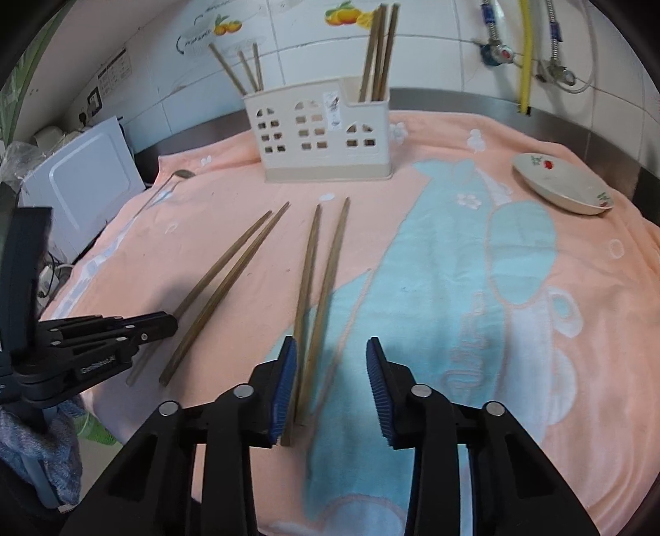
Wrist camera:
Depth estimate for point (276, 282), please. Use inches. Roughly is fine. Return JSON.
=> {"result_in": 8}
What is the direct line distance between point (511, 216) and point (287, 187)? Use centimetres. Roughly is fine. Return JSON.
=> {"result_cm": 29}
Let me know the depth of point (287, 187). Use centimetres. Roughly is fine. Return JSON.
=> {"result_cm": 34}
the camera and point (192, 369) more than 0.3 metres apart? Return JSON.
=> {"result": false}
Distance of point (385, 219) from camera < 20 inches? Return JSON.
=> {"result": true}
